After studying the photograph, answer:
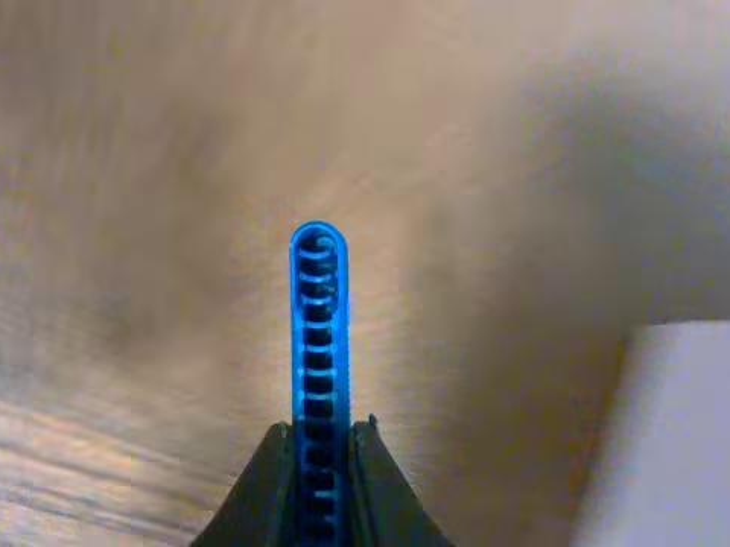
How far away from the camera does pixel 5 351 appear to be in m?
0.116

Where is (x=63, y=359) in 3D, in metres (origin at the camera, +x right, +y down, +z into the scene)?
(-0.077, 0.022, 0.120)

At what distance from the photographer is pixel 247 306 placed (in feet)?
0.446

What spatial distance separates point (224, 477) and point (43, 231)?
80mm

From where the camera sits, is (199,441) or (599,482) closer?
(199,441)

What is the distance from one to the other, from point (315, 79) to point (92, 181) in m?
0.072

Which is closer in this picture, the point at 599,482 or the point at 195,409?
the point at 195,409

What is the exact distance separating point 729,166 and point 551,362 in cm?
11.3

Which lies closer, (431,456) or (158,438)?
(158,438)

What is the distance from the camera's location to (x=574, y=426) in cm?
16.3

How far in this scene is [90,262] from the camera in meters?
0.125

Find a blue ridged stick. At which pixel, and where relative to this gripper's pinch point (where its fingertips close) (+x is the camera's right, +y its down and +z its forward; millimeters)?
(318,335), offset (0, -23, -8)

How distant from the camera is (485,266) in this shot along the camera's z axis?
161 mm

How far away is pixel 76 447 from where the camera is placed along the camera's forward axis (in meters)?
0.118

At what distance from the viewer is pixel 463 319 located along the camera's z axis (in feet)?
0.511

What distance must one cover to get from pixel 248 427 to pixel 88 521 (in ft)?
0.146

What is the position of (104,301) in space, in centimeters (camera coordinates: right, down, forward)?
(-6.8, 0.7, 12.4)

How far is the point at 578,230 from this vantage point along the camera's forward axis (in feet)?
0.571
